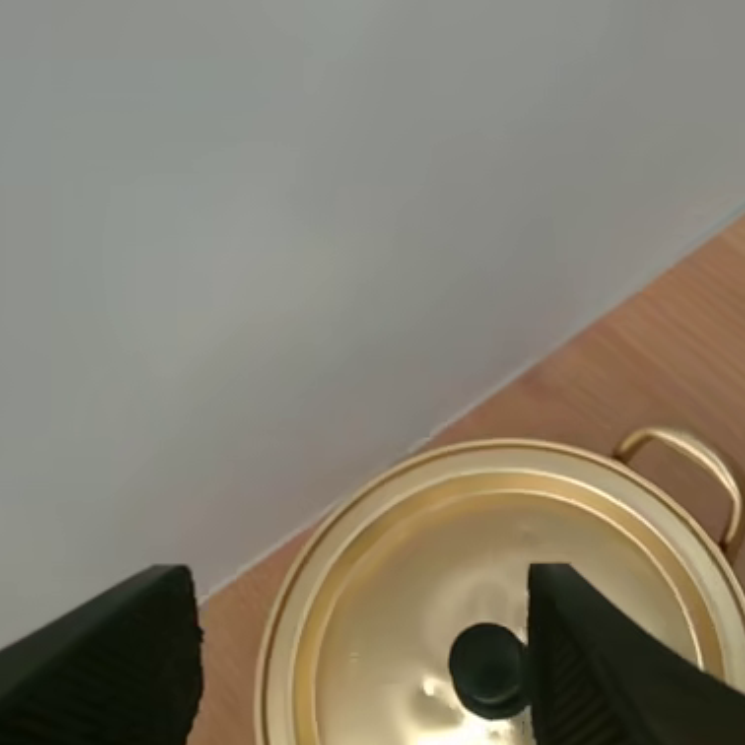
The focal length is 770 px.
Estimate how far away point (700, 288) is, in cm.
39.4
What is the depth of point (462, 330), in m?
0.331
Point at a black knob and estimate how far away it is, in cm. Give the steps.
Location: (489, 657)
Endpoints: (488, 623), (488, 718)
Apparent size = 718 - 623 = 95 px
Physical size ~ 2.8 cm
Depth = focal length * physical size / apparent size = 770 * 2.8 / 95 = 22.7 cm
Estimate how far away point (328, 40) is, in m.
0.191
